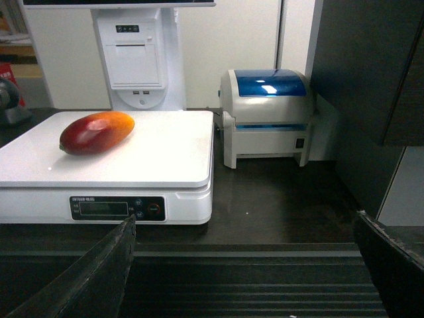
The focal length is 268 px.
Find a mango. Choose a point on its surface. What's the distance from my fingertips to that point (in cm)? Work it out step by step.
Where the fingertips would meet: pixel (240, 224), depth ≈ 10.1 cm
Mango: pixel (96, 131), depth ≈ 39.1 cm
Ahead = object depth - fingertip depth = 39.1 - 10.1 = 29.0 cm
Right of the fingertips ≈ -18.5 cm
Down from the fingertips ≈ -7.1 cm
Total distance = sqrt(ahead^2 + right^2 + down^2) = sqrt(29.0^2 + (-18.5)^2 + (-7.1)^2) = 35.1 cm
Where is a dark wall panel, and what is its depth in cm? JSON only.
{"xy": [371, 99], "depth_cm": 29.6}
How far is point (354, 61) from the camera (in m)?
0.331
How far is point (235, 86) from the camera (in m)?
0.498
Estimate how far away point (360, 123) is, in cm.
32.9
